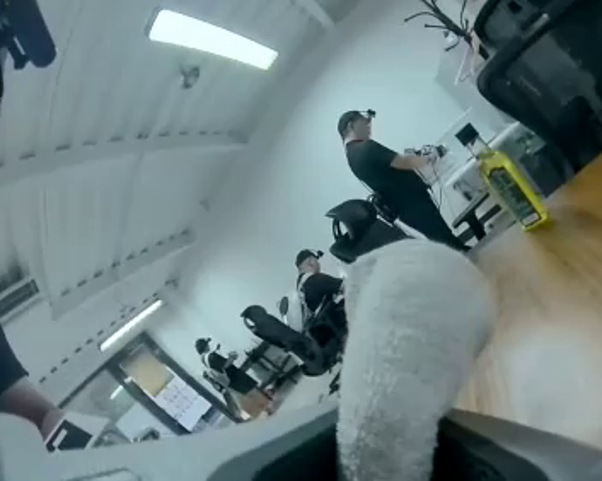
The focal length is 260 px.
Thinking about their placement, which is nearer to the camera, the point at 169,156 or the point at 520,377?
the point at 520,377

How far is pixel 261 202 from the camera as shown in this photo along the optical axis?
11.617 feet

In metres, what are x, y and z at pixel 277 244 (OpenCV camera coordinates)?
(-0.326, 0.056, 3.622)

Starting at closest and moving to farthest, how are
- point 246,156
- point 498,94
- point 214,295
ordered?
point 498,94 → point 246,156 → point 214,295

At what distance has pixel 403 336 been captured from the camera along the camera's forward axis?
6.1 centimetres

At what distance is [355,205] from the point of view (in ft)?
3.823

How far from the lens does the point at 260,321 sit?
2122 millimetres

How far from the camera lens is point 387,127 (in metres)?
2.436

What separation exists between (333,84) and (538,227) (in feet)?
9.283

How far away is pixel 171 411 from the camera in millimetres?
4407

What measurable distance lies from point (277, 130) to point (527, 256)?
3.197m

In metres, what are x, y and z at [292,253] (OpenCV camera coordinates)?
(-0.117, 0.168, 3.529)

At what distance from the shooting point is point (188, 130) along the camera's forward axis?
2.817 meters

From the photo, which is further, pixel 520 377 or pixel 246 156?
pixel 246 156

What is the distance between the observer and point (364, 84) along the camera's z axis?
244.6 cm

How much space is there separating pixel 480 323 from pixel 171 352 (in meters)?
6.316

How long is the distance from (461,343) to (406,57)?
9.578ft

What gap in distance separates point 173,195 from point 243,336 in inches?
106.37

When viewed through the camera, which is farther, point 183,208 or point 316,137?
point 183,208

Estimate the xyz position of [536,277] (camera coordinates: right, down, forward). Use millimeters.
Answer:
(302, 41, 242)

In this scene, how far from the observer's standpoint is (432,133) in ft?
7.275

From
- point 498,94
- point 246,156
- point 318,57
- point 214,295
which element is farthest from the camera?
point 214,295

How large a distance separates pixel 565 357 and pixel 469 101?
2336mm
